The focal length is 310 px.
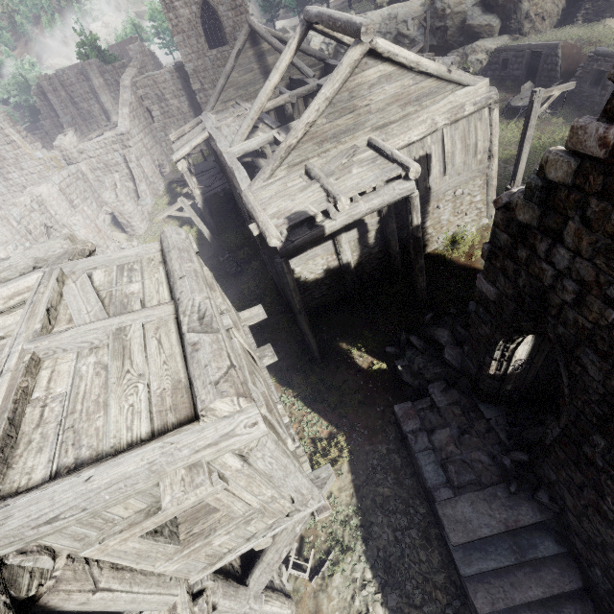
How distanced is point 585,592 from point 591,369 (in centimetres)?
551

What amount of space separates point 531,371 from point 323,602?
304 inches

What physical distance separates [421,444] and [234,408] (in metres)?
7.15

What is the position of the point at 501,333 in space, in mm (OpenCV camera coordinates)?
(4274, 580, 6754)

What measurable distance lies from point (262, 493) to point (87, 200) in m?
30.0

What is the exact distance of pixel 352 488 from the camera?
29.9 ft

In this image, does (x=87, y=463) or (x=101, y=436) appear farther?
(x=101, y=436)

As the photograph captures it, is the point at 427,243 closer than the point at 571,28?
Yes

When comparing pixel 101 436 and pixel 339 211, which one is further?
pixel 339 211

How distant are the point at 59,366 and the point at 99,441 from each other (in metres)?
1.45

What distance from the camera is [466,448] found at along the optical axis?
26.4 ft

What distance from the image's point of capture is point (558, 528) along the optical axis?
21.9ft

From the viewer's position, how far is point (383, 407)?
33.9 ft

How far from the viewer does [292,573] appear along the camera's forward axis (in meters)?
7.84

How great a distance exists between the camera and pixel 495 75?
941 inches

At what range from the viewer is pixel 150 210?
993 inches

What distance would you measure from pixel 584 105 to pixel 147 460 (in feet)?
92.5

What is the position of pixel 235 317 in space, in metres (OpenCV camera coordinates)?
(-1.59, 0.22, 6.82)

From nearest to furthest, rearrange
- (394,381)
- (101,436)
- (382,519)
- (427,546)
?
(101,436) < (427,546) < (382,519) < (394,381)

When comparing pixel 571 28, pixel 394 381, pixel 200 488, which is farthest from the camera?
pixel 571 28

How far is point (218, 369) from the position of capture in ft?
10.4

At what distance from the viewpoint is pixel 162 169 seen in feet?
95.3

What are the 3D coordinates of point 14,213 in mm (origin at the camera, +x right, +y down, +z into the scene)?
(-18511, -5927, 19453)
